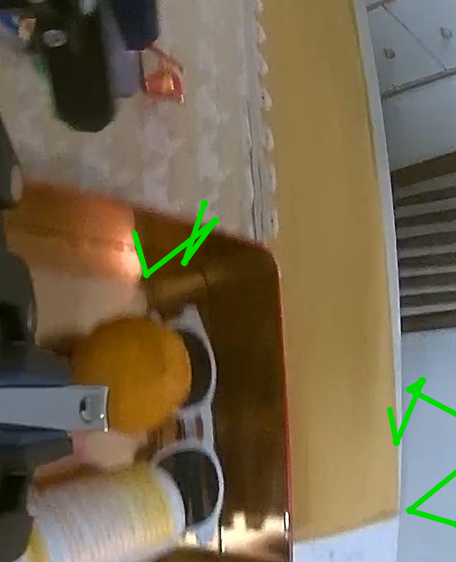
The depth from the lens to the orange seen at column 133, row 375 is 10.0 in.
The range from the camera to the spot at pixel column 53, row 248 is 11.5 in.
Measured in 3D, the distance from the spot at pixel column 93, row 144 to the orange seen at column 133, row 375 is 5.7 in.
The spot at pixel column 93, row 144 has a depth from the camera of 13.1 in.
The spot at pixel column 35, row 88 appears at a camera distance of 12.3 in.
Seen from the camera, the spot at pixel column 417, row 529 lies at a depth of 45.1 in.
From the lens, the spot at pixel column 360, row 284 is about 19.9 in away.
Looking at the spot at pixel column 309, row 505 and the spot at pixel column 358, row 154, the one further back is the spot at pixel column 358, row 154.
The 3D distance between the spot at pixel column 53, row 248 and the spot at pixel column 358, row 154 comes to 13.8 in.
